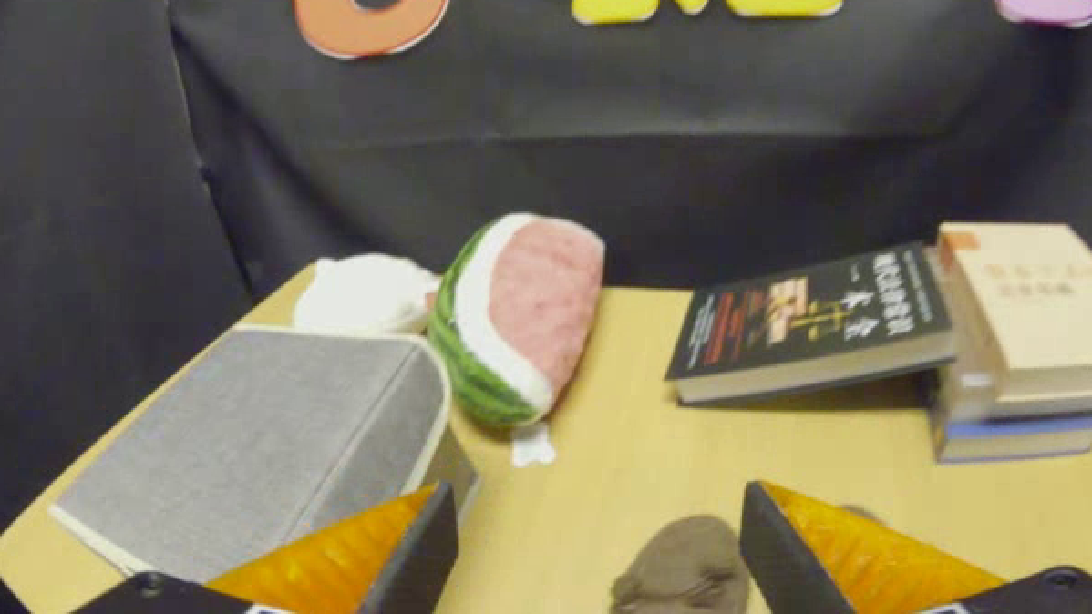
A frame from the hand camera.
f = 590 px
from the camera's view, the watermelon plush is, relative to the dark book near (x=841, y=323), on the left.
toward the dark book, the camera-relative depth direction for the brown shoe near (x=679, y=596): farther
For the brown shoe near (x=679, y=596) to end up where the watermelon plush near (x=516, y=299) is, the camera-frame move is 0.132m left, 0.203m up and 0.213m forward.
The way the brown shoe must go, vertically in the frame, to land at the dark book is up.
